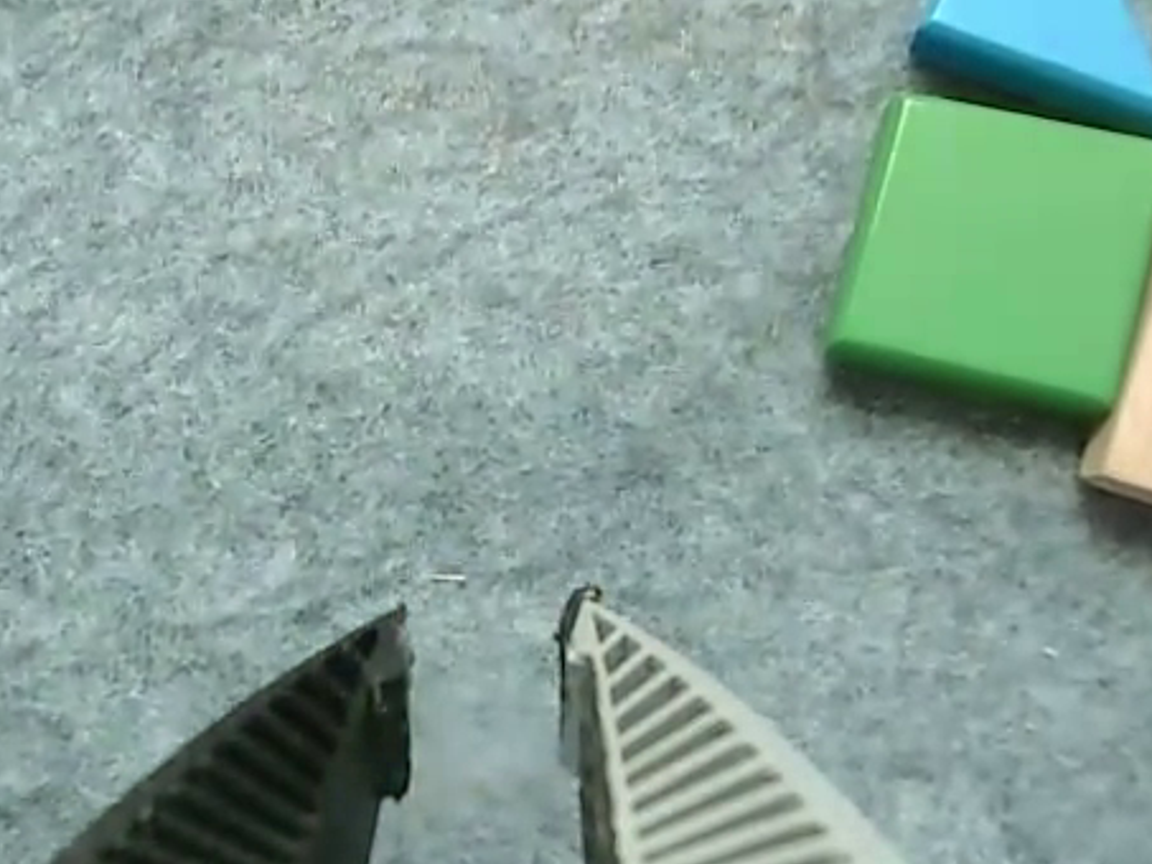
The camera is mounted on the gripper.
the move from the green square at <1008, 224> to the small blue triangle at <1031, 21> in camera left/right, up/down, forward/back?
(A) 0.2 inches right, 1.0 inches down and 0.1 inches forward
(B) 0.2 inches right, 1.0 inches up and 0.1 inches forward
(B) 0.2 inches right, 1.0 inches up and 0.1 inches forward

Does the green square measure more than 0.8 inches in width?
(A) No
(B) Yes
(B) Yes

